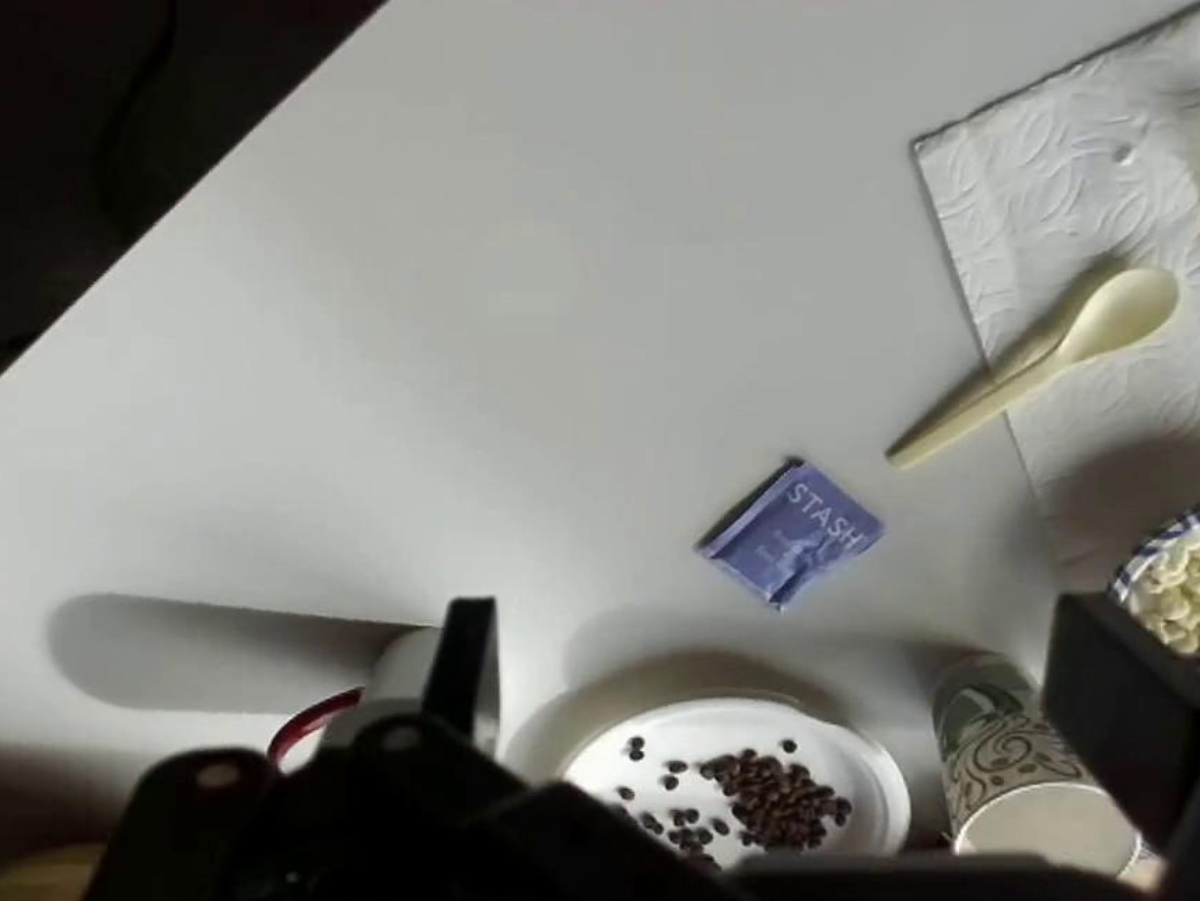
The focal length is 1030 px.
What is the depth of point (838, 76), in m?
0.426
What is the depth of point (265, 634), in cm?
60.2
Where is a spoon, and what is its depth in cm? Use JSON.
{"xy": [1129, 306], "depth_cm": 46.2}
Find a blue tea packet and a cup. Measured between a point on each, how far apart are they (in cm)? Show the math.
Blue tea packet: at (805, 527), depth ≈ 53.8 cm
Cup: at (1029, 807), depth ≈ 49.4 cm
Gap in the image plane ≈ 16.6 cm
Depth gap = 53.8 − 49.4 = 4.4 cm
Distance = √(gap in the image plane² + depth gap²) = √(16.6² + 4.4²) = 17.2 cm
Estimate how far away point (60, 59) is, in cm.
140.2
